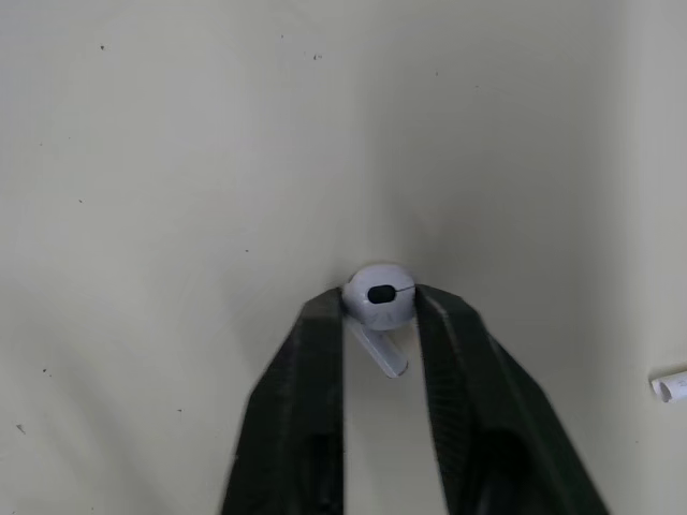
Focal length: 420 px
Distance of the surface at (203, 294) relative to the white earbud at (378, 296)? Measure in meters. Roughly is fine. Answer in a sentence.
A string stretched from the white earbud at (378, 296) to the surface at (203, 294) would measure 0.04 m.
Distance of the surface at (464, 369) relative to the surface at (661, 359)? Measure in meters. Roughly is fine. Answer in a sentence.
A string stretched from the surface at (661, 359) to the surface at (464, 369) would measure 0.08 m.
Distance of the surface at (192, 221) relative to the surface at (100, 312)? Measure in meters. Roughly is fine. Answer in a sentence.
A string stretched from the surface at (100, 312) to the surface at (192, 221) would measure 0.04 m.
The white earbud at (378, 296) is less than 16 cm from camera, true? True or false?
true
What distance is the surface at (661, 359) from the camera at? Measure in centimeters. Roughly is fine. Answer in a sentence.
The surface at (661, 359) lies at roughly 11 cm from the camera.
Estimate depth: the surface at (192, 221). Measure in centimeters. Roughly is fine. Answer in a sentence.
The surface at (192, 221) sits 10 cm from the camera.
